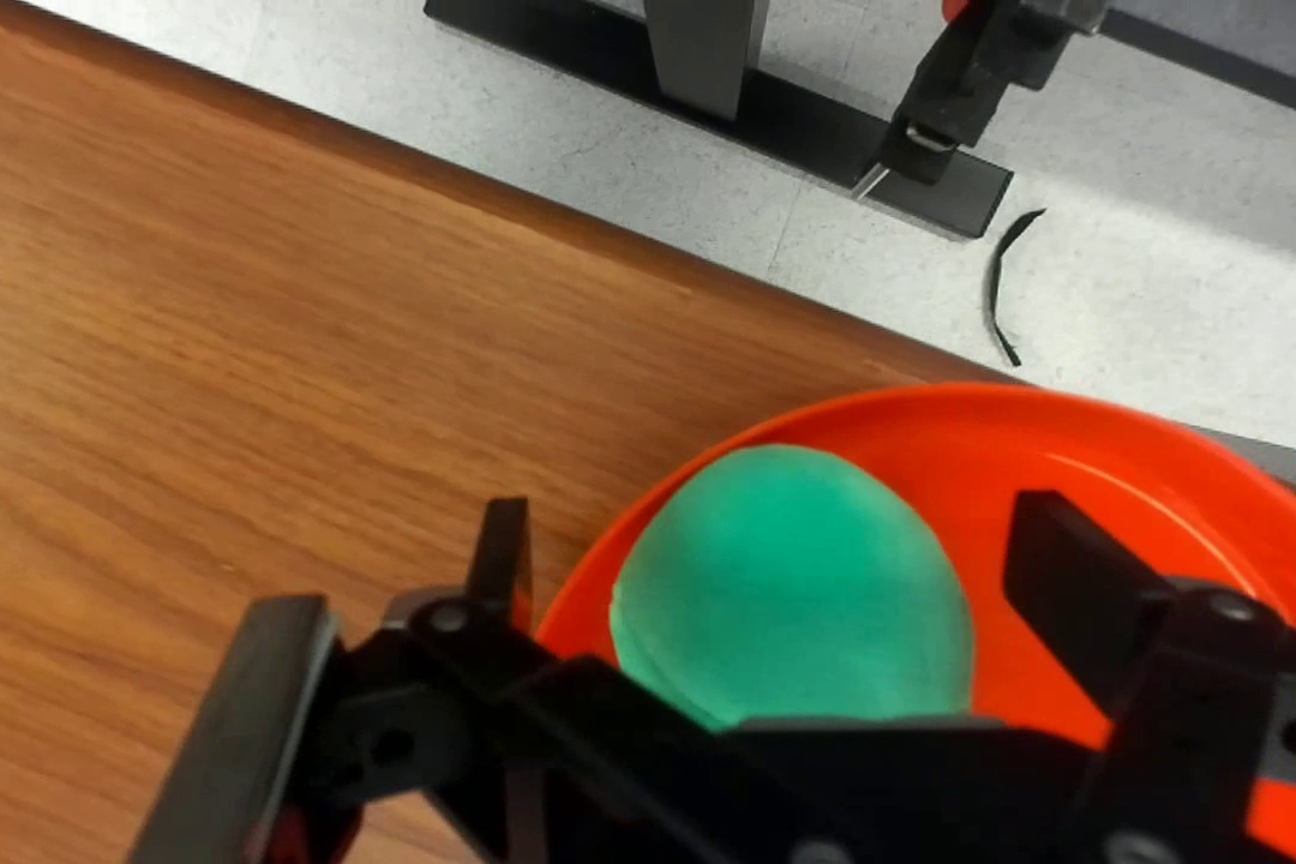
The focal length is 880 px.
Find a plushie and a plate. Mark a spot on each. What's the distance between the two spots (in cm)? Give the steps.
Plushie: at (795, 587), depth ≈ 15.1 cm
Plate: at (1047, 433), depth ≈ 18.7 cm
Gap in the image plane ≈ 6.6 cm
Depth gap = 18.7 - 15.1 = 3.6 cm
Straight-line distance = √(gap in the image plane² + depth gap²) = √(6.6² + 3.6²) = 7.5 cm
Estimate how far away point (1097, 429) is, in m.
0.18
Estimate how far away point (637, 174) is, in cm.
91.6
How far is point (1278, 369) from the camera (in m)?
0.85
